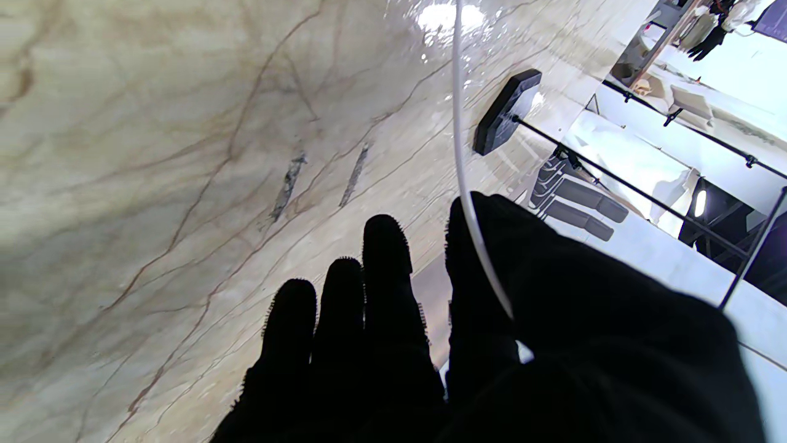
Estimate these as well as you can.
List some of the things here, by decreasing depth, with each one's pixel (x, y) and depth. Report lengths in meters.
1. black glove: [715, 38]; 1.868 m
2. black stand base: [497, 126]; 0.331 m

